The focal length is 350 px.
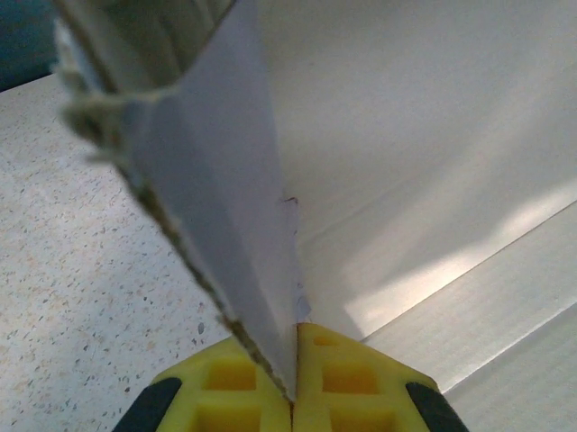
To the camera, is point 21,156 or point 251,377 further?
point 21,156

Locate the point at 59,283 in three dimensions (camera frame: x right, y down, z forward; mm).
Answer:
(-141, 42, 213)

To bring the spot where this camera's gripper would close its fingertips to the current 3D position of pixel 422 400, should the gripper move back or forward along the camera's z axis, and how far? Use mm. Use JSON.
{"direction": "back", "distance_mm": 36}

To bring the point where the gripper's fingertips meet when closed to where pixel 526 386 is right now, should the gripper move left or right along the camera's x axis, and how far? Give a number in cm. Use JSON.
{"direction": "right", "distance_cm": 8.0}

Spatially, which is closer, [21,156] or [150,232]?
[150,232]

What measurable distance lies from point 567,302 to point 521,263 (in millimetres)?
20

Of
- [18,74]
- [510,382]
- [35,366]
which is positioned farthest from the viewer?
[18,74]

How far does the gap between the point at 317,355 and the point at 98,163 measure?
0.280m

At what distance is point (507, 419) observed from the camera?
0.115 metres

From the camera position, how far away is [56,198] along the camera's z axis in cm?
27.3

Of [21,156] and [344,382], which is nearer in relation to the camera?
[344,382]

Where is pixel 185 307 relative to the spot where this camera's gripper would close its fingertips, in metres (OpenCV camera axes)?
(-0.054, 0.012, 0.084)

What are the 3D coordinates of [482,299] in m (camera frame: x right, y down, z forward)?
(0.076, 0.033, 0.137)

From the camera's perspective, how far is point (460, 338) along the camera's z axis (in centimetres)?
13.2

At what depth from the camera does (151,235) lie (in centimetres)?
21.7

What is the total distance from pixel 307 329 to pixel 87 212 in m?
0.224

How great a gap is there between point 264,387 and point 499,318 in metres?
0.111

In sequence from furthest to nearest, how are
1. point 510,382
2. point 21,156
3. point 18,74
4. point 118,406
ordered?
point 18,74
point 21,156
point 118,406
point 510,382

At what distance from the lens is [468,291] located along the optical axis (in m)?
0.138

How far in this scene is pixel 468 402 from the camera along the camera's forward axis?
4.75 inches

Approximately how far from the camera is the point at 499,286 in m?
0.138

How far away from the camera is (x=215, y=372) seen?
69 millimetres

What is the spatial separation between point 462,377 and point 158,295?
147 mm

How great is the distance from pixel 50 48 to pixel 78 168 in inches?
11.71

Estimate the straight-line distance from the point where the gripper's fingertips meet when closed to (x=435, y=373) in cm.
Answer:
6.7

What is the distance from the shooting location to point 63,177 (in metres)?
0.289

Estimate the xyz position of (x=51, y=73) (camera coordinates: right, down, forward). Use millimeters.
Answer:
(-336, -202, 493)
